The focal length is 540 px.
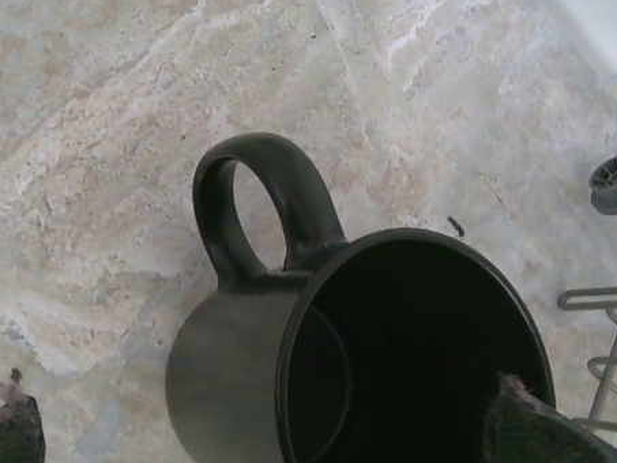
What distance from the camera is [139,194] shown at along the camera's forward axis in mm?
198

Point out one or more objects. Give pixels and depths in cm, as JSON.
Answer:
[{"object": "black mug", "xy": [371, 373], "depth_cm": 20.6}]

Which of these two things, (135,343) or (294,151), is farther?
(135,343)

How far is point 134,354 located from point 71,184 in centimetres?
6.6

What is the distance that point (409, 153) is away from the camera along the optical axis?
0.268 metres

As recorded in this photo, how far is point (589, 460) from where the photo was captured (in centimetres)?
7.1

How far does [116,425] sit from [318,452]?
0.077m

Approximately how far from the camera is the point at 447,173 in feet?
0.910

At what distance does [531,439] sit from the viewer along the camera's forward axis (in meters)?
0.083

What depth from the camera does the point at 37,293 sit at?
17.4cm

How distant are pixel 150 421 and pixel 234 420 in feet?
0.236

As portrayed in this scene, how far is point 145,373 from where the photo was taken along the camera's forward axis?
0.611 feet

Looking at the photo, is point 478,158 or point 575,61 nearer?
point 478,158

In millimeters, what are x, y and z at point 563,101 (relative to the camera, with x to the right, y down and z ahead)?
(153, -78, 336)

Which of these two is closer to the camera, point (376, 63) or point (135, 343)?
point (135, 343)

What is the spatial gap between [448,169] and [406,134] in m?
0.030

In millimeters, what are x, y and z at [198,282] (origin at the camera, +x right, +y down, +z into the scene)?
(-43, 20, 203)

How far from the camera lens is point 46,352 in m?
0.172
